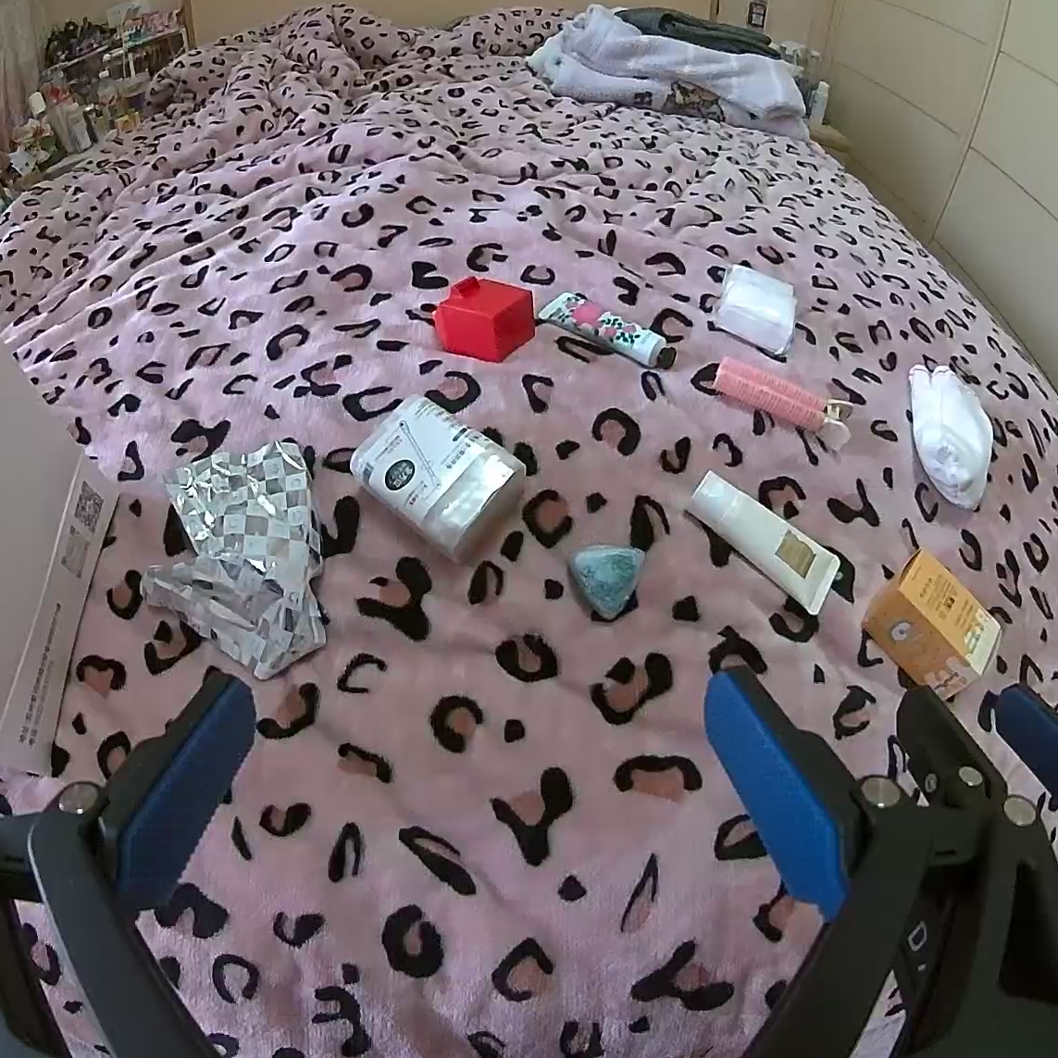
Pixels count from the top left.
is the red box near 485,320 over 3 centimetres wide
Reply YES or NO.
YES.
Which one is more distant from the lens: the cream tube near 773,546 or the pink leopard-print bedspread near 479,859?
The cream tube.
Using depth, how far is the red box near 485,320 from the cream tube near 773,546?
Around 23 centimetres.
